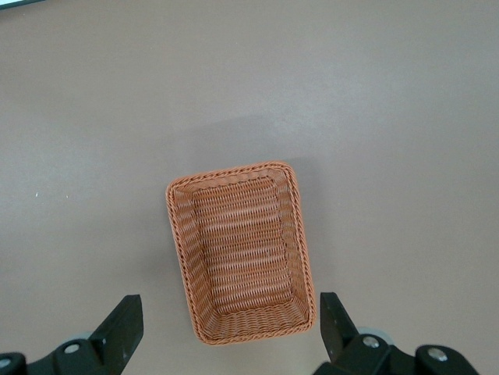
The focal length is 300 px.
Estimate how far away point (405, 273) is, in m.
0.63
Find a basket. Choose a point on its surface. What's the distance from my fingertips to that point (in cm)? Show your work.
Where the fingertips would meet: pixel (231, 298), depth: about 16.4 cm
Basket: pixel (236, 222), depth: about 62.2 cm
Ahead = object depth - fingertip depth = 62.2 - 16.4 = 45.8 cm
Right of the fingertips: about -1.9 cm
Down from the fingertips: about 0.9 cm
Straight-line distance = sqrt(ahead^2 + right^2 + down^2) = sqrt(45.8^2 + (-1.9)^2 + 0.9^2) = 45.8 cm
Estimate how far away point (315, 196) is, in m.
0.61
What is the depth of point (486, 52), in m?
0.56
